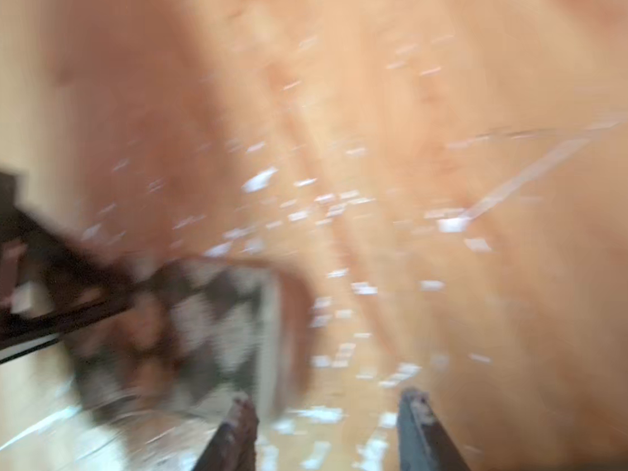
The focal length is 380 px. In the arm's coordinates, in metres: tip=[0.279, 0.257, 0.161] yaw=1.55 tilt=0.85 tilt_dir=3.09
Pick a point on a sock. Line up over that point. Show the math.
Sock: pixel (206, 337)
Where the gripper would land: (318, 380)
Offset right in the picture ≈ -0.067 m
Offset up in the picture ≈ 0.023 m
Picture right, in the arm's axes = (cos(yaw), sin(yaw)) = (cos(1.55), sin(1.55)) = (0.021, 1.000)
Picture up, in the arm's axes = (-sin(yaw), cos(yaw)) = (-1.000, 0.021)
Move = offset right × picture right + offset up × picture up = -0.067 × (0.021, 1.000) + 0.023 × (-1.000, 0.021) = (-0.024, -0.067) m
Target = tip + move = (0.279, 0.257) + (-0.024, -0.067) = (0.255, 0.190) m
Distance to move = √((-0.024)² + (-0.067)²) = 0.071 m
Already lined up (within 0.02 m)? 0.071 ≥ 0.02, so no
